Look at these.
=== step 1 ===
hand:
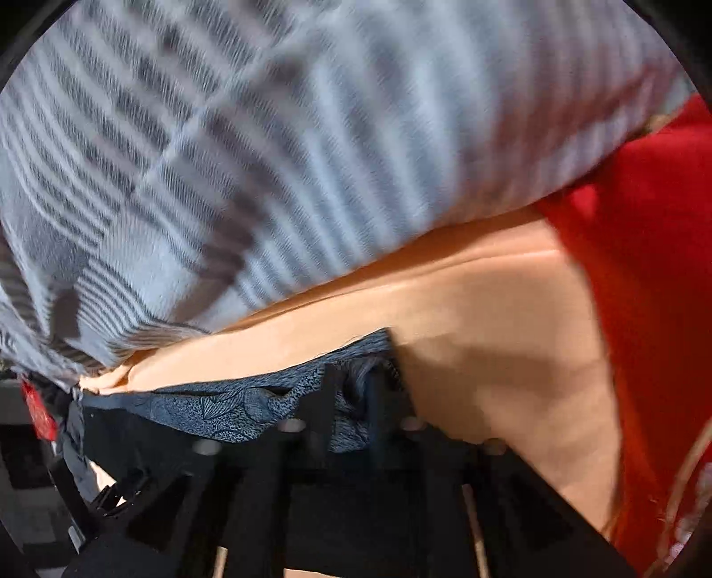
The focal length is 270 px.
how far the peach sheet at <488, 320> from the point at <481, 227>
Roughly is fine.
I'd say 6cm.
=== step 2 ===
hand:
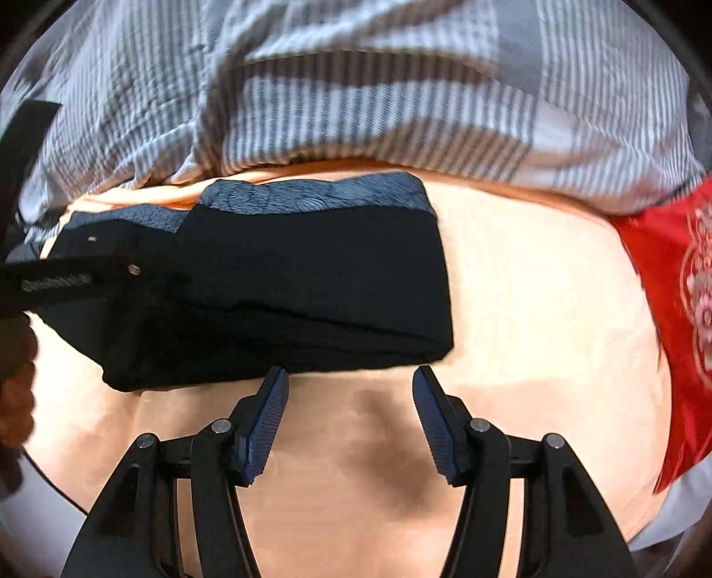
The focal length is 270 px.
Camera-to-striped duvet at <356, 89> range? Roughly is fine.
It's roughly 20cm from the lens.
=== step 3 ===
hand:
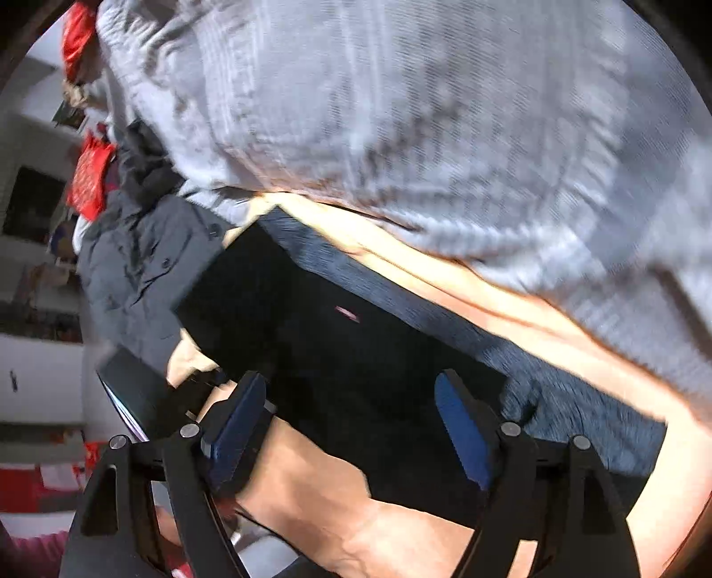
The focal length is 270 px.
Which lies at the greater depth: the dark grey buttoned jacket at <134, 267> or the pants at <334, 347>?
The more distant is the dark grey buttoned jacket.
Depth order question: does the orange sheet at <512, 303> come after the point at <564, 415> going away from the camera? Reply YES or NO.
YES.
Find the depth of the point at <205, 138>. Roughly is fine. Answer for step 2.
Around 24cm.
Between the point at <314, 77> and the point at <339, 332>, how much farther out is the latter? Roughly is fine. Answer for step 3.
Something like 14cm.
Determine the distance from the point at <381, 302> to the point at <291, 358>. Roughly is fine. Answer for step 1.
About 8cm, straight-line.
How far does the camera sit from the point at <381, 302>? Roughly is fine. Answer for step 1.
18cm, roughly.
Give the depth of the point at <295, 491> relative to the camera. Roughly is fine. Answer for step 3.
Depth: 28cm.
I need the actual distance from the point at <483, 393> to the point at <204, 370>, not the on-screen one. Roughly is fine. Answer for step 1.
~24cm
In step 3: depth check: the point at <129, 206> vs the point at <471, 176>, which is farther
The point at <129, 206>.
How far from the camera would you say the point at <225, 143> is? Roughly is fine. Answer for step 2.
I'd say 25cm.
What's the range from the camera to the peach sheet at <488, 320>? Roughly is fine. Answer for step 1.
About 15cm from the camera.
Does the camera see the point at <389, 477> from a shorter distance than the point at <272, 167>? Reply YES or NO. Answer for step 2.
YES.
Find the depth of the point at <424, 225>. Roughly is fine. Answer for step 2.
It's 20cm away.
